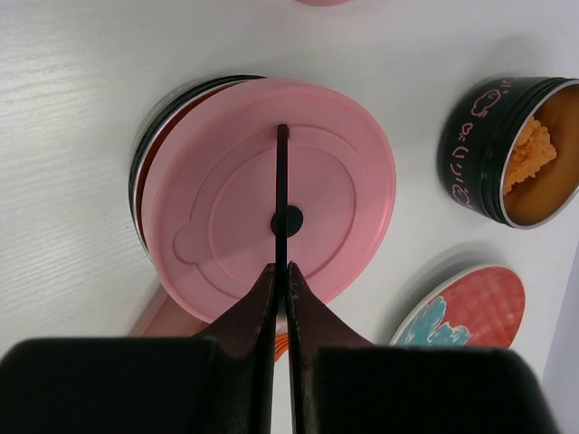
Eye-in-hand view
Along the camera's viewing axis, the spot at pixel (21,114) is 176 mm out.
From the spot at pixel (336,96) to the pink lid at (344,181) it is 41 mm.
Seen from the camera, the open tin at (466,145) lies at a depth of 274 mm.
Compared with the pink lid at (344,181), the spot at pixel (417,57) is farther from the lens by 94 mm.
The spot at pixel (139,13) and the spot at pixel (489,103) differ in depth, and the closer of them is the spot at pixel (139,13).
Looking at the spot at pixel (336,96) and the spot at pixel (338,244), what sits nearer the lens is the spot at pixel (336,96).
